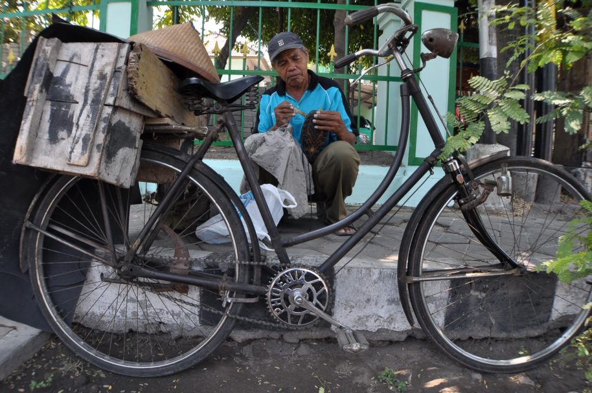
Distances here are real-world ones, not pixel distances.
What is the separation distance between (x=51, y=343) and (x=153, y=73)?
1459mm

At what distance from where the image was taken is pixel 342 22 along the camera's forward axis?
5039 millimetres

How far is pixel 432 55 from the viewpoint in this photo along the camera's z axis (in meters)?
1.94

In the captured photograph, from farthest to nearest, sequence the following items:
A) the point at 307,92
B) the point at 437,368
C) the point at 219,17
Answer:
the point at 219,17 > the point at 307,92 > the point at 437,368

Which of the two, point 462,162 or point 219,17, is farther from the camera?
point 219,17

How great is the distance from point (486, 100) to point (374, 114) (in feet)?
9.02

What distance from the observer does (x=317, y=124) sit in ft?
8.62

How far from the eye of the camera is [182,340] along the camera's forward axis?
7.58 ft

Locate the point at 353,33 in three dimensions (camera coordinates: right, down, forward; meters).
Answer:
(1.08, -3.03, 7.97)

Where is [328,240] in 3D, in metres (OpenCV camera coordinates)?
(0.22, 0.30, 2.97)

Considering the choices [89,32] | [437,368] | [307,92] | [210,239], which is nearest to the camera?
[89,32]

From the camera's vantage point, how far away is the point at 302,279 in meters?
1.91

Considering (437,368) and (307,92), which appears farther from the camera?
(307,92)

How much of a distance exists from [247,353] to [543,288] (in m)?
1.59

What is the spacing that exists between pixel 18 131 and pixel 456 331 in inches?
91.8

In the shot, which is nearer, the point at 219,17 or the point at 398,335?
the point at 398,335

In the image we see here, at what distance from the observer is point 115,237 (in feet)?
7.25

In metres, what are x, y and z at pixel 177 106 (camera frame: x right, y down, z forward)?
(-0.57, -0.43, 2.07)

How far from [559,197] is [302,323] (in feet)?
4.65

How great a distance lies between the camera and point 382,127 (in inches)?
181

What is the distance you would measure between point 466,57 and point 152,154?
534 cm

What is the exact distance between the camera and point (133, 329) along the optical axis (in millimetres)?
2320

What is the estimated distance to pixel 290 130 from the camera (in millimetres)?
2669
